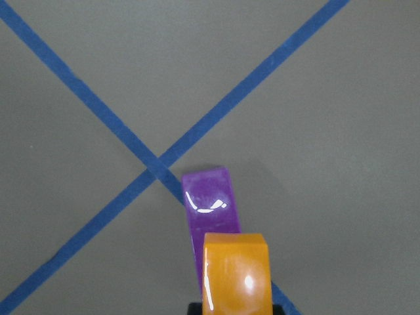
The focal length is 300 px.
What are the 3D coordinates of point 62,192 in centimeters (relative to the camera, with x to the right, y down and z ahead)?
(-10.2, 2.4, 20.9)

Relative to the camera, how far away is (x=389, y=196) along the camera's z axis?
22.3 cm

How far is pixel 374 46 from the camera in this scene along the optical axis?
0.217m

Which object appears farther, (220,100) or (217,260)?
(220,100)

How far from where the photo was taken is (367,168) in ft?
0.725

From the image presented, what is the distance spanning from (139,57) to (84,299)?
17.4 centimetres

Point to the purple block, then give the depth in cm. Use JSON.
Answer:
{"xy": [210, 208], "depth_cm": 19.3}

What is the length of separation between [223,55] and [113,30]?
0.077 m

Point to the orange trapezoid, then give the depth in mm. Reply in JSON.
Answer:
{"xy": [236, 274], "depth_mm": 139}

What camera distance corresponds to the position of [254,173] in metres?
0.216

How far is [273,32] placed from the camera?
21.3cm

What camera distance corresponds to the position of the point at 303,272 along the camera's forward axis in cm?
22.2

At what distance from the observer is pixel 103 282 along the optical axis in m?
0.213

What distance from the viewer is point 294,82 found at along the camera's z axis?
21.5 cm

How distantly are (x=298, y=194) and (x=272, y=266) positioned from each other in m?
0.056

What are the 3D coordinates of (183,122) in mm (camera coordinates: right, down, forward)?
(-19, -23, 212)

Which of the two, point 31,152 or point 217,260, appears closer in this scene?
point 217,260

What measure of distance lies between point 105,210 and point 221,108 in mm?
108
